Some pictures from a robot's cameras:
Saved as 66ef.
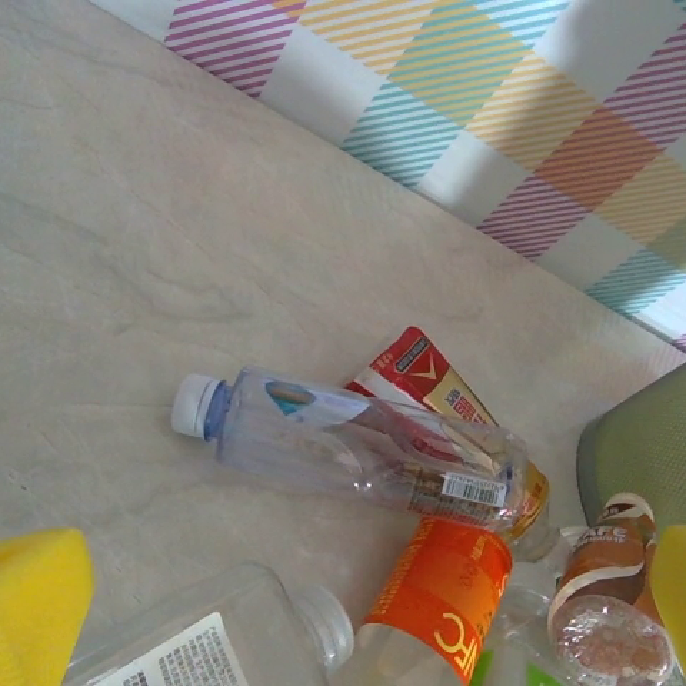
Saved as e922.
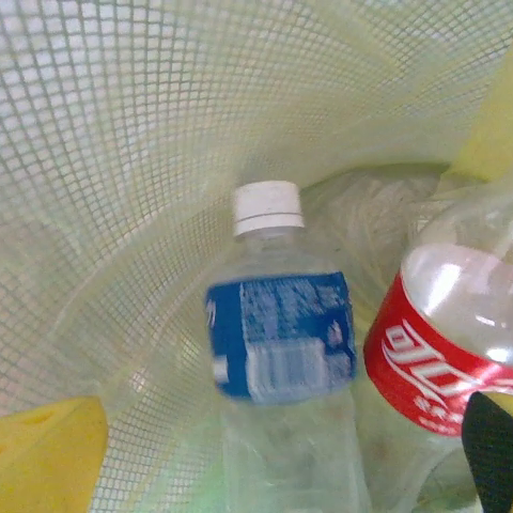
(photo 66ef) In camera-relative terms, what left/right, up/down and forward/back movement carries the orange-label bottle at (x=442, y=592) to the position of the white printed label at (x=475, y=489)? 0.6 inches right, 2.1 inches up, 0.2 inches back
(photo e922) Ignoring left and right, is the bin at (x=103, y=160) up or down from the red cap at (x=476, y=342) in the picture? Up
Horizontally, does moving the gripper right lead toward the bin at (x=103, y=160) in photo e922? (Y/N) N
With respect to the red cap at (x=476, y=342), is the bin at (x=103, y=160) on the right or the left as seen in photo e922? Left
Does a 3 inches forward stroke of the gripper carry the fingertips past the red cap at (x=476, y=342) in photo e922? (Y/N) Y
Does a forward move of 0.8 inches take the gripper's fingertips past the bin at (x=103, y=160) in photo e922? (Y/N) N
